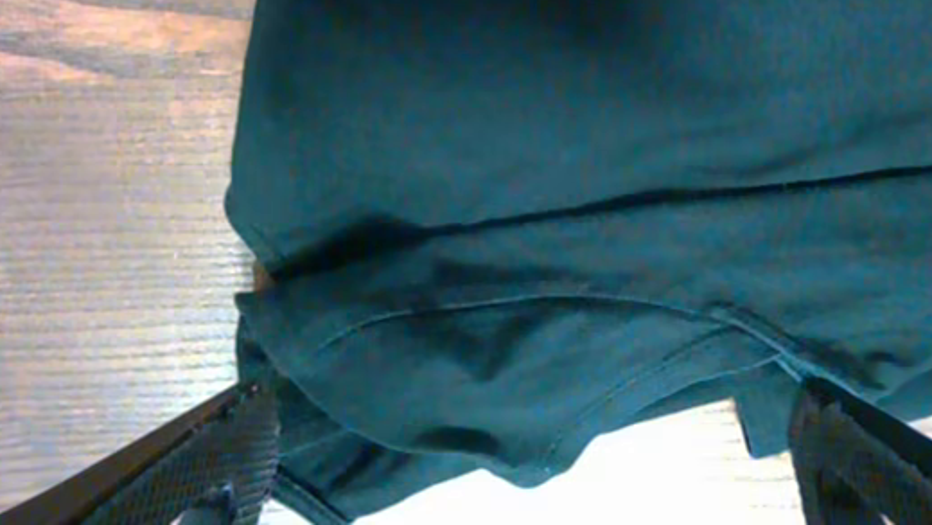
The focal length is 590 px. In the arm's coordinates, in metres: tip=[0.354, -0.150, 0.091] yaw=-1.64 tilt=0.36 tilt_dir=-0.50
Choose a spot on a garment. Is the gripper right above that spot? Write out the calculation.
Garment: at (665, 155)
Spot straight below the gripper: (474, 271)
Gap right in the picture ≈ 0.064 m
Gap up in the picture ≈ 0.037 m
Picture right, in the arm's axes = (cos(yaw), sin(yaw)) = (cos(-1.64), sin(-1.64)) = (-0.069, -0.998)
Picture up, in the arm's axes = (-sin(yaw), cos(yaw)) = (0.998, -0.069)
Move = gap right × picture right + gap up × picture up = 0.064 × (-0.069, -0.998) + 0.037 × (0.998, -0.069) = (0.033, -0.066) m
New position = tip + move = (0.354, -0.150) + (0.033, -0.066) = (0.387, -0.216) m
Length of the move = √(0.033² + (-0.066)²) = 0.074 m
Lined up (within 0.02 m)? 0.074 ≥ 0.02, so no
